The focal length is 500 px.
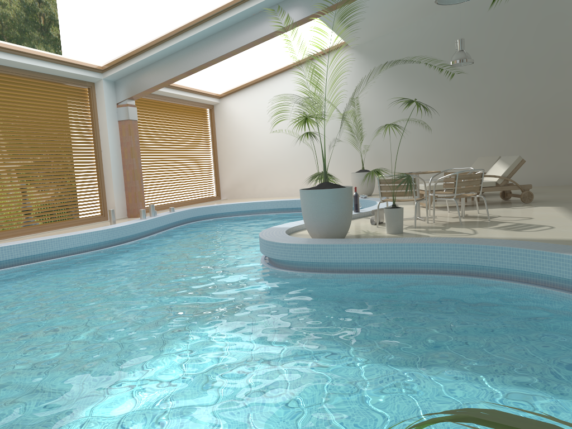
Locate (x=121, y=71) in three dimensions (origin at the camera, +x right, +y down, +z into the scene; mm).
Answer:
(-3500, -3048, 10539)

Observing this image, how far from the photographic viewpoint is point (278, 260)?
5.95m

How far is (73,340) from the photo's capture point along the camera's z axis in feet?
12.3

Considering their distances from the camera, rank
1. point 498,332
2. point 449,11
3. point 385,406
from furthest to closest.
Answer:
point 449,11 > point 498,332 > point 385,406

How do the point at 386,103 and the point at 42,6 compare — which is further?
the point at 42,6

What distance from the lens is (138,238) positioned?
9.49 m

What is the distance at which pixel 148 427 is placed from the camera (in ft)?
7.83

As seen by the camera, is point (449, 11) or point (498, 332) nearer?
point (498, 332)

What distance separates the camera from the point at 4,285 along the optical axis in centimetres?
593

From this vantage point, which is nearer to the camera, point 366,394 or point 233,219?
point 366,394

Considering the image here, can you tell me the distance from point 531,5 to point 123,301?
12.4 meters

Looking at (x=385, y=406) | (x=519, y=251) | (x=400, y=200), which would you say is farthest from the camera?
(x=400, y=200)

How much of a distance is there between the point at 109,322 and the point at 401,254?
2895mm

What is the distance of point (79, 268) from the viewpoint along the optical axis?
6.72 meters

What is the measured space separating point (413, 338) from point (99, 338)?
7.59ft

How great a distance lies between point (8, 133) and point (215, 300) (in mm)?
6617

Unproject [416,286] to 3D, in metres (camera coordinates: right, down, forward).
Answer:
(1.22, 0.68, 4.65)

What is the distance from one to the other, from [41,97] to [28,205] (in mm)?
2127

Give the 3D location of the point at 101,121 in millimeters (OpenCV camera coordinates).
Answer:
(-4020, -2025, 10786)

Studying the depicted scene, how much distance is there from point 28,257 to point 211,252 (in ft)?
9.04

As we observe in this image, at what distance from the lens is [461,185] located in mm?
6782

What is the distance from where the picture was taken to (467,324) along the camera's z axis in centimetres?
352

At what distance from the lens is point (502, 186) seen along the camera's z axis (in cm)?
891
